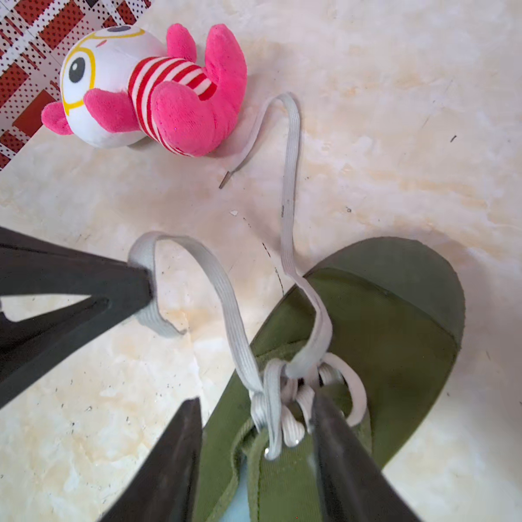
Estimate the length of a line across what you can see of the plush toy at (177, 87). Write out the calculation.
True size: about 17.5 cm
Endpoints: (60, 76), (244, 94)
Size in pixels = sqrt((244 - 60)^2 + (94 - 76)^2) = 185 px
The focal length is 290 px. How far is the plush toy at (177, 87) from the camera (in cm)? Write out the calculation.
Distance = focal length * true size / size in pixels = 290 * 17.5 / 185 = 27.4 cm
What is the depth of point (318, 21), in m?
0.319
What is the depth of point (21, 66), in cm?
40.6
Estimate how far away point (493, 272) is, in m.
0.196
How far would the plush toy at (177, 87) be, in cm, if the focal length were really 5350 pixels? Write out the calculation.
Distance = focal length * true size / size in pixels = 5350 * 17.5 / 185 = 506.1 cm
